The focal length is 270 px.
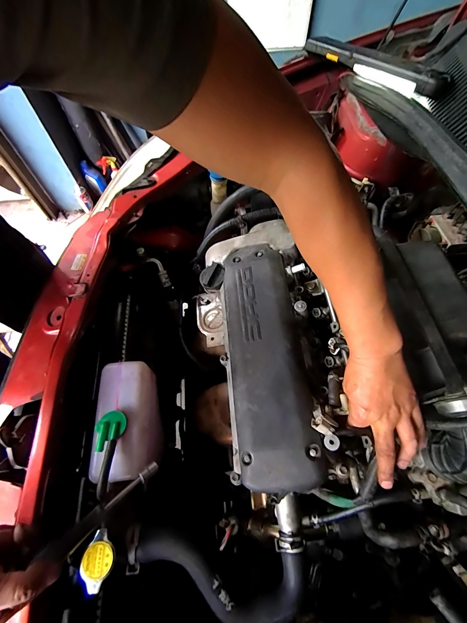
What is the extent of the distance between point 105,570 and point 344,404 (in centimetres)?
37.3

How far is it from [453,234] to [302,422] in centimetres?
52.7

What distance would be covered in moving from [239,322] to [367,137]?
47.5 cm

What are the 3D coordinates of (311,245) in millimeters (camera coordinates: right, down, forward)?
(79, -67, 276)

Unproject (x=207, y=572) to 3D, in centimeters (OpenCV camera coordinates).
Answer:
(-3.6, 36.8, 38.6)

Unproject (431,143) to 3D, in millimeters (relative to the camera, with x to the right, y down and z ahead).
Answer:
(298, -252, 411)

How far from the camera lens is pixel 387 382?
0.34 metres

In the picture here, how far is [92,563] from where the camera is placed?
0.34 metres

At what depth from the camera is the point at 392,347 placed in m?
0.32

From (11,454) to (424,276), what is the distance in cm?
64.4

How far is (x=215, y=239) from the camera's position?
0.59 m

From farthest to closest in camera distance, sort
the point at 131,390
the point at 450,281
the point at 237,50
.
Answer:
1. the point at 131,390
2. the point at 450,281
3. the point at 237,50

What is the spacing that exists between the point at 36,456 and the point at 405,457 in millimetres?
491

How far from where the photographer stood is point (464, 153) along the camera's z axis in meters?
0.37

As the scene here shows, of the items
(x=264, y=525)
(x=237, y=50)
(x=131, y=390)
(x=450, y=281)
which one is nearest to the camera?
(x=237, y=50)

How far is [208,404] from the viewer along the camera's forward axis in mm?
574

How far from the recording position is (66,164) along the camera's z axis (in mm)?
1402

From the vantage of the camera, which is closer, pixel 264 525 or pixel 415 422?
pixel 415 422

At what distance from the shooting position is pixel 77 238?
2.018ft

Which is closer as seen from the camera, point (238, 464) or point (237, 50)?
point (237, 50)

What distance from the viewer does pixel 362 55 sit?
487 mm

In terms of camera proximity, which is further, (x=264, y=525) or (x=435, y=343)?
(x=264, y=525)

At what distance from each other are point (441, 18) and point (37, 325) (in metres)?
0.97
